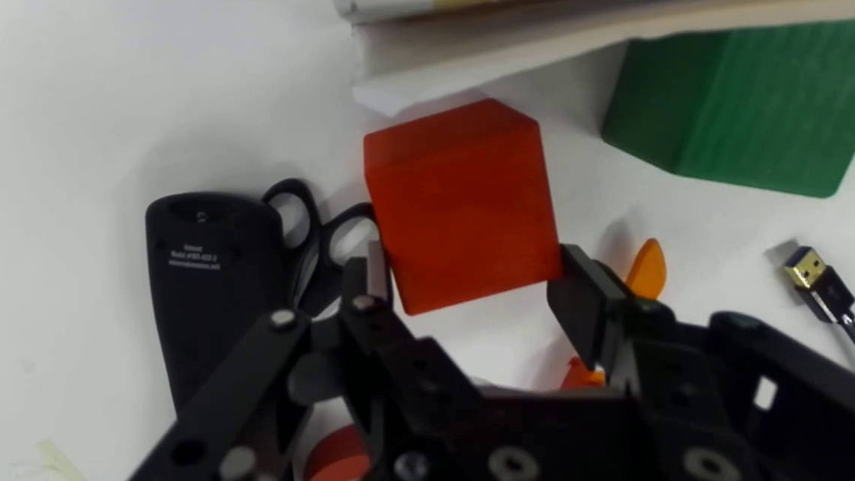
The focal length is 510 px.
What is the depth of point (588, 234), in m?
0.20
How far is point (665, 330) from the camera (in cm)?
11.7
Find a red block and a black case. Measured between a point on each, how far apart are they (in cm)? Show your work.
Red block: at (469, 219), depth: about 15.5 cm
Black case: at (213, 272), depth: about 17.3 cm
Difference across the image: about 8.5 cm
Depth difference = 17.3 - 15.5 = 1.8 cm
Total distance = sqrt(difference across the image^2 + depth difference^2) = sqrt(8.5^2 + 1.8^2) = 8.7 cm
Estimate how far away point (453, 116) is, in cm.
17.7
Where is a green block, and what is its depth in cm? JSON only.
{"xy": [760, 107], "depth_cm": 13.6}
